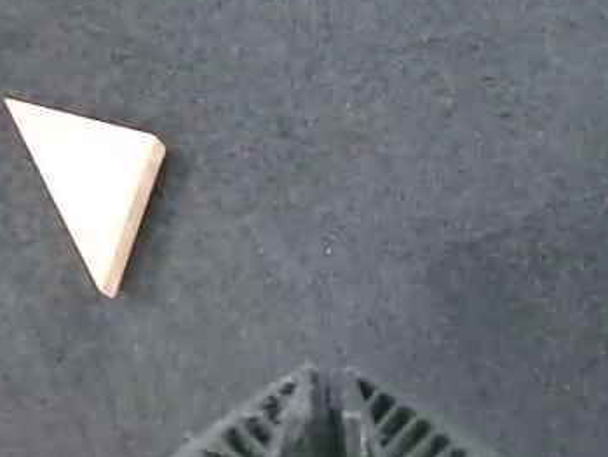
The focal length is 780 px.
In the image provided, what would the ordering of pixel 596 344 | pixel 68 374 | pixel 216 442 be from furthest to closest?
pixel 68 374
pixel 596 344
pixel 216 442

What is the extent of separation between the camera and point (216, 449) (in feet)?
0.352

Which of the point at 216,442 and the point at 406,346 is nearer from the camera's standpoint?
the point at 216,442

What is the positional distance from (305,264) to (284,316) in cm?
1.2

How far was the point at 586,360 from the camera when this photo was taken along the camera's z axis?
0.153 meters

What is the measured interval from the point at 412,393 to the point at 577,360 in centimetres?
3.5

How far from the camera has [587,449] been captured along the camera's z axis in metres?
0.149

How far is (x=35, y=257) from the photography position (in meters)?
0.183

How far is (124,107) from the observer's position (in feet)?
0.616

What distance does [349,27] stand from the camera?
0.594 ft

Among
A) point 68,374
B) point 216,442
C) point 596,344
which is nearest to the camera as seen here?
point 216,442

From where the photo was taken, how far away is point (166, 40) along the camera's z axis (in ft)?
0.622

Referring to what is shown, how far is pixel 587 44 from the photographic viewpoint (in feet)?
0.553

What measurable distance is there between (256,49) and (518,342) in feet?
0.287

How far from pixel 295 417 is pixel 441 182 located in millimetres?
72

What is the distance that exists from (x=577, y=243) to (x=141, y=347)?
95 millimetres

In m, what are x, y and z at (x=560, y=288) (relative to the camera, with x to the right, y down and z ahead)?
(0.053, 0.012, 0.158)

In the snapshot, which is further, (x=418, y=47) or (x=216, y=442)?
(x=418, y=47)

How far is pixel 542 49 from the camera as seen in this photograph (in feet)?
0.559

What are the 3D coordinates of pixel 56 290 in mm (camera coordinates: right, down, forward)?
(-53, 14, 180)

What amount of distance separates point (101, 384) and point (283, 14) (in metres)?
0.091

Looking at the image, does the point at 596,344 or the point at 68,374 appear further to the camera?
the point at 68,374

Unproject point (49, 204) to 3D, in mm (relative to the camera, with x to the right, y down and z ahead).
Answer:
(-55, -5, 185)
